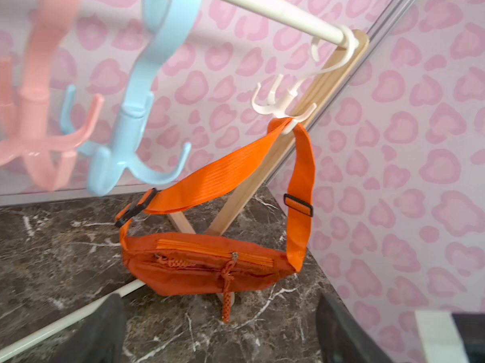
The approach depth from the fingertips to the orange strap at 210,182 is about 21.2 centimetres.
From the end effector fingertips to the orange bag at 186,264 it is 41.2 centimetres.
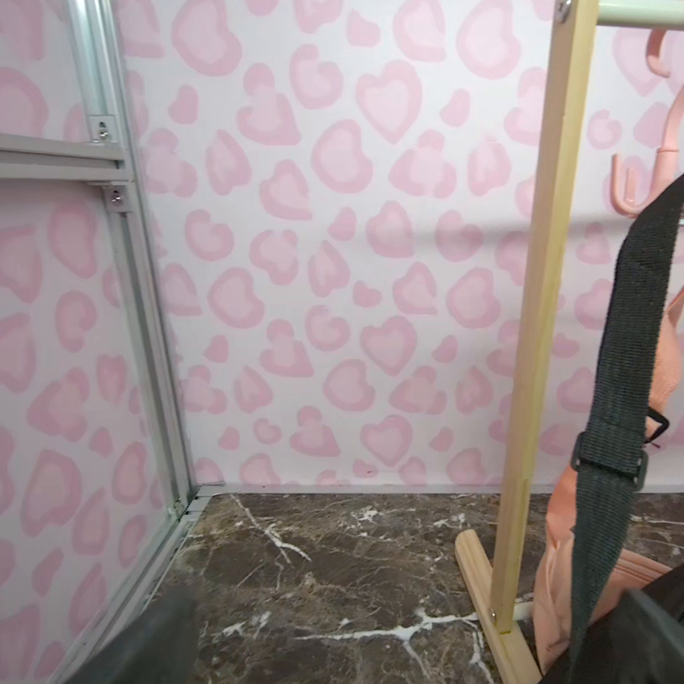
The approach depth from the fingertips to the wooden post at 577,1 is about 21.3 centimetres.
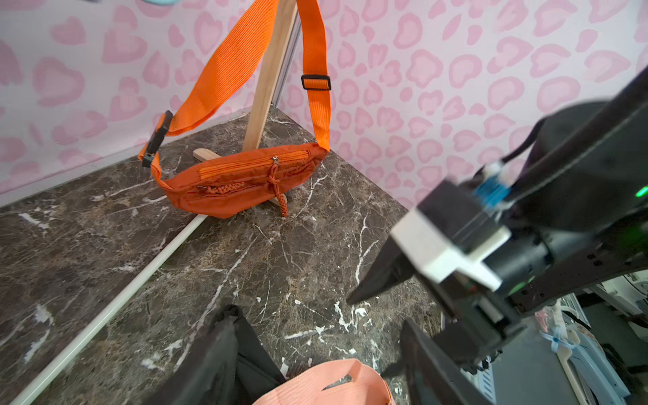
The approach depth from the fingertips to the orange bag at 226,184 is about 31.8 centimetres.
